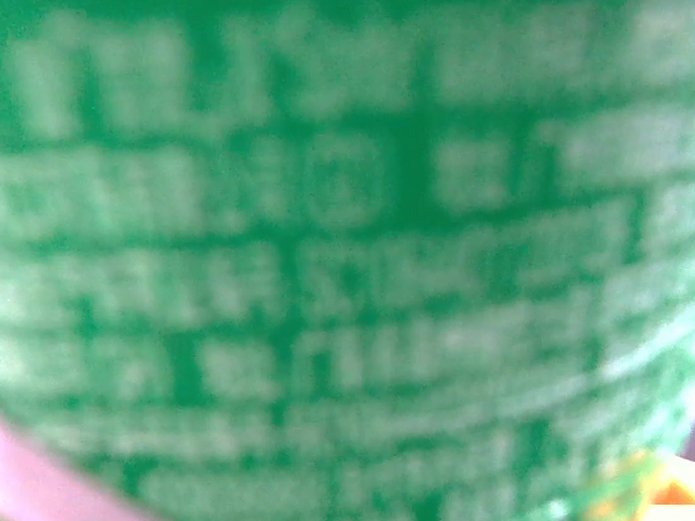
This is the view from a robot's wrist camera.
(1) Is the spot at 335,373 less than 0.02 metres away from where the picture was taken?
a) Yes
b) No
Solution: b)
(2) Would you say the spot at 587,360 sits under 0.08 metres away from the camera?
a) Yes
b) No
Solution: a)
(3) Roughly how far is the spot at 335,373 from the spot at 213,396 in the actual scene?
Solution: 0.012 metres.
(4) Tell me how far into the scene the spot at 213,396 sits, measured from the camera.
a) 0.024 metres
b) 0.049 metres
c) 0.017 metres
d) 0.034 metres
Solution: b)
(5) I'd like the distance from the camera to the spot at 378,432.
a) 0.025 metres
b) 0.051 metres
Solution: b)
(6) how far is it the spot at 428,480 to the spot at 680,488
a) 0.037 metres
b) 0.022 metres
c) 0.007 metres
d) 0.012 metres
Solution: a)
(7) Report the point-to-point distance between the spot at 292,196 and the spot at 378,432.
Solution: 0.026 metres.
